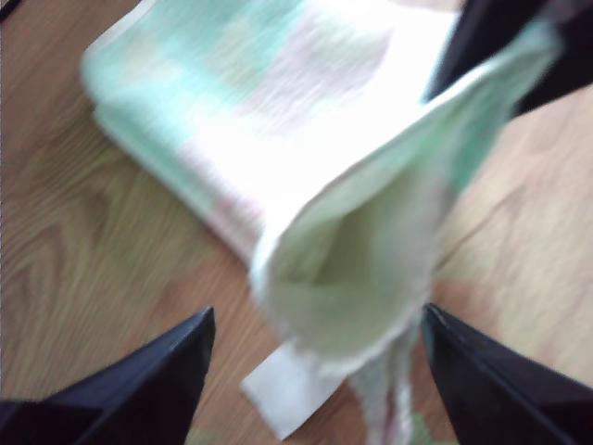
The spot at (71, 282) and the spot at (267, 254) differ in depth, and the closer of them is the spot at (267, 254).
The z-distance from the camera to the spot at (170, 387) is 101 mm.
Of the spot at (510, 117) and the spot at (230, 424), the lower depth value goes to the spot at (510, 117).
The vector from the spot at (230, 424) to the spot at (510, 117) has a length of 160 mm.
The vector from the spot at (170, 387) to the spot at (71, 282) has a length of 140 mm.
